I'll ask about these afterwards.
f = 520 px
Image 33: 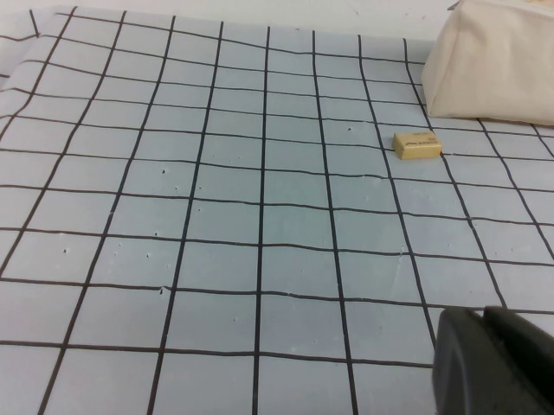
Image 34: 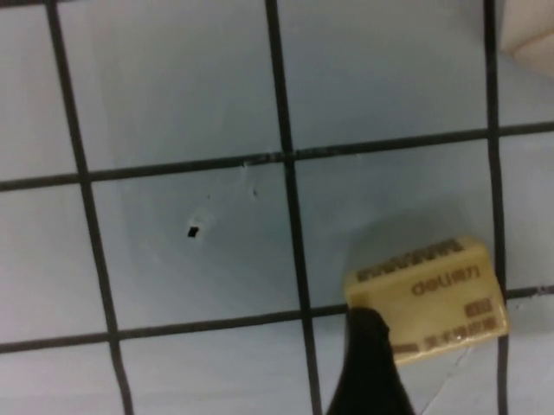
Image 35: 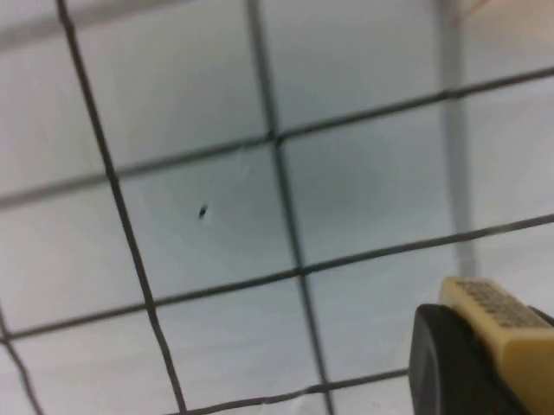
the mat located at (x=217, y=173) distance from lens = 6.4 inches
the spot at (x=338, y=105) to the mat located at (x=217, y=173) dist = 1.7 inches
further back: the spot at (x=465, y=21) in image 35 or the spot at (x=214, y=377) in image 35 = the spot at (x=214, y=377) in image 35
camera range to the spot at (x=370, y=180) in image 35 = 6.4 inches
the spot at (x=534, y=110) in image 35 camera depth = 6.1 inches
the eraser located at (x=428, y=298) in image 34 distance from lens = 4.6 inches
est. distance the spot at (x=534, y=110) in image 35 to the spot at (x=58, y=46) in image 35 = 5.5 inches
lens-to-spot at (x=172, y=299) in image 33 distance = 11.4 inches
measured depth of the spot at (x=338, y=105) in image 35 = 6.2 inches
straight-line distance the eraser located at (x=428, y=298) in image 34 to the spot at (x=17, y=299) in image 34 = 3.8 inches
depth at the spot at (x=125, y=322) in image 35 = 7.0 inches
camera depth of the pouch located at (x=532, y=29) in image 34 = 4.5 inches
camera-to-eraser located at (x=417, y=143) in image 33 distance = 16.2 inches
